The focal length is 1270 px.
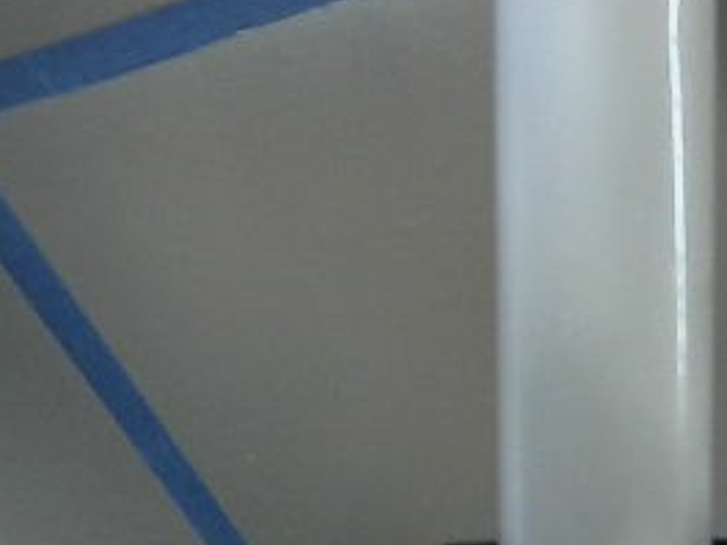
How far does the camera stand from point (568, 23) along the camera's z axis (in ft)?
0.416

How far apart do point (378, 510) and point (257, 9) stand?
0.438 feet

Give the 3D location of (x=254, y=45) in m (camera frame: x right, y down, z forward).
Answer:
(-0.020, -0.042, 0.235)

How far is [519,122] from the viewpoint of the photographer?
0.132 m

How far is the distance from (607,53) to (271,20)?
0.378ft

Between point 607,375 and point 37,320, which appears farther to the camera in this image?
point 37,320

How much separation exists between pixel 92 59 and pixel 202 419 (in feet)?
0.310

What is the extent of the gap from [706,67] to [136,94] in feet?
0.465

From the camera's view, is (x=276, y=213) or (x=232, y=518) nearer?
(x=276, y=213)

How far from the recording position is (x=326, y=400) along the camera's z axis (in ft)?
0.952

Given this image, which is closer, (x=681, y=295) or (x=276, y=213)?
(x=681, y=295)

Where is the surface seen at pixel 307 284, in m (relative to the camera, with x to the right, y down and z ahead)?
(-0.011, 0.002, 0.270)

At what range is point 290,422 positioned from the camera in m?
0.296

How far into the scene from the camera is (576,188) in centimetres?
12.9

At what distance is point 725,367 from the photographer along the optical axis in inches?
10.49

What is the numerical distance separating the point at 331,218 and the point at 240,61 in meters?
0.038

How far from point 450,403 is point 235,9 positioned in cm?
10.3

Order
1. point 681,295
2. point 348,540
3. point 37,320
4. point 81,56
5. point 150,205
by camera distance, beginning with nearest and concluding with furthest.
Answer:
point 681,295 → point 81,56 → point 150,205 → point 37,320 → point 348,540

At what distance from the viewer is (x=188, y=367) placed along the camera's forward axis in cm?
29.0

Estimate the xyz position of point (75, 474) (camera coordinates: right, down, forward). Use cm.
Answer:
(-6.7, 4.7, 31.7)

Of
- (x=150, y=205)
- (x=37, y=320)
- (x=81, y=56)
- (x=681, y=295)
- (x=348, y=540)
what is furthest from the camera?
(x=348, y=540)

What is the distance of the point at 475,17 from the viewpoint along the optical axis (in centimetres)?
22.4

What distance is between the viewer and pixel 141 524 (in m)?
0.325
